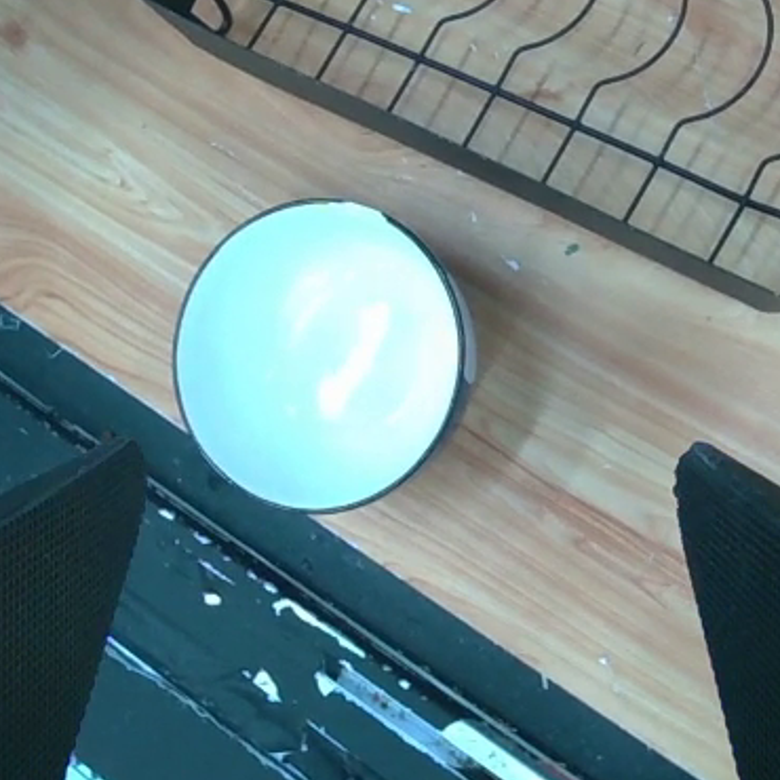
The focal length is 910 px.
### Grasp planning: width of the white bowl at (323, 357)? In mm, please. Number only.
112

